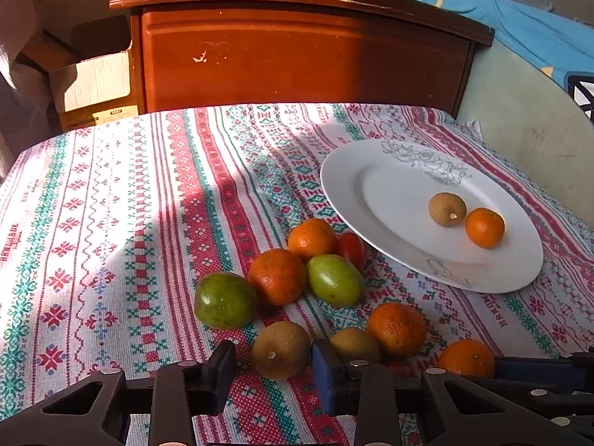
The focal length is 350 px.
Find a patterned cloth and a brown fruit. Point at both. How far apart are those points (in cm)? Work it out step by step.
Patterned cloth: pixel (97, 239), depth ≈ 22.2 cm
Brown fruit: pixel (280, 350), depth ≈ 15.3 cm
Difference in the image plane ≈ 13.8 cm
Depth difference = 22.2 - 15.3 = 6.9 cm
Total distance = √(difference in the image plane² + depth difference²) = √(13.8² + 6.9²) = 15.4 cm
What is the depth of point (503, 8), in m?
0.317
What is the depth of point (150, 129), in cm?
32.5
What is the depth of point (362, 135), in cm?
37.4
